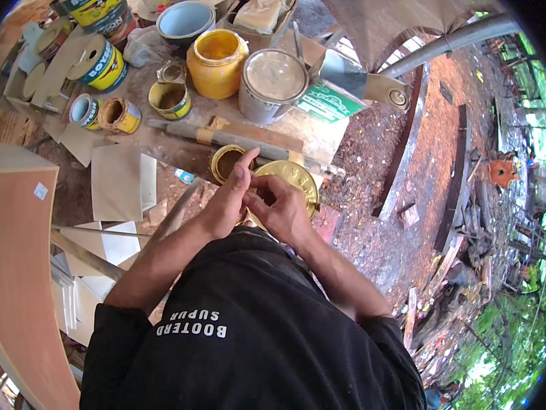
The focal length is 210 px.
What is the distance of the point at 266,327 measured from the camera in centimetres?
20.4

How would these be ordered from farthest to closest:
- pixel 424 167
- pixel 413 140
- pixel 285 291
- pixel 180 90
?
pixel 424 167 → pixel 413 140 → pixel 180 90 → pixel 285 291

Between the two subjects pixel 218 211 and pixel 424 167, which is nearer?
pixel 218 211

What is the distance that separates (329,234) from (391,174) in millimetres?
872

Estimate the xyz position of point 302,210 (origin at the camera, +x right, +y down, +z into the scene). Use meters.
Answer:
(0.047, 0.008, 0.335)

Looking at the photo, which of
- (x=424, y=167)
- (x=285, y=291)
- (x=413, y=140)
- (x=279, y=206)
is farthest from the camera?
(x=424, y=167)

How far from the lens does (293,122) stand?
66.8 cm

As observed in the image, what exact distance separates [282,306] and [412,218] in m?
2.142

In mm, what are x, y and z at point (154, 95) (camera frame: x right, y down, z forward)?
(-323, -314, 463)

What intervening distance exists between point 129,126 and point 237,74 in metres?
0.361

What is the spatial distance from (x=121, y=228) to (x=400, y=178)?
231.3 centimetres

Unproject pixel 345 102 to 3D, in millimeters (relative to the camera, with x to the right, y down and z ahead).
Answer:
(195, -270, 485)

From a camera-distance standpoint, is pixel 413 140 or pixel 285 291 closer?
pixel 285 291

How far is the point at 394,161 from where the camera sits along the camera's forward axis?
1.788m

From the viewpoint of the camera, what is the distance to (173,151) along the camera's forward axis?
593mm

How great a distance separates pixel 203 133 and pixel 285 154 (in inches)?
9.61

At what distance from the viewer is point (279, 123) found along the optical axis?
65.2cm

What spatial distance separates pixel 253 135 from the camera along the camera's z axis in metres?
0.602

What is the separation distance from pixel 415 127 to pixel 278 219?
2209mm

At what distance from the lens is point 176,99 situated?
1.859 ft

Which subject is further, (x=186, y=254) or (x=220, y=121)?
(x=220, y=121)

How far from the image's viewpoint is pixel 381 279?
1.930m

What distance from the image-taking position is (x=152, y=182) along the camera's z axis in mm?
1261
